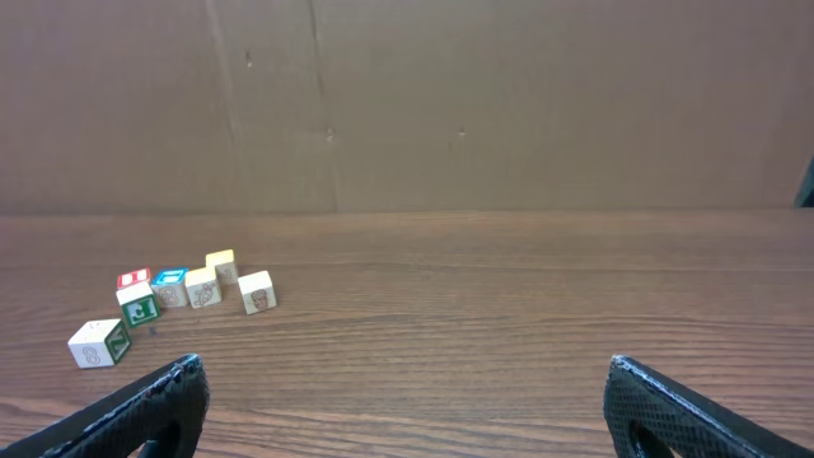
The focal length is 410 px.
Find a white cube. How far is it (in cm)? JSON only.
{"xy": [256, 284], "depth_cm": 42.2}
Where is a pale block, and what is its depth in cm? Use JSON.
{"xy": [201, 277], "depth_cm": 43.6}
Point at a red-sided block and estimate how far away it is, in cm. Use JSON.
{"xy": [129, 279], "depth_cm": 44.1}
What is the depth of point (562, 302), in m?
0.42
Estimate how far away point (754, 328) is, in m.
0.36
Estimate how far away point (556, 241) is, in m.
0.53
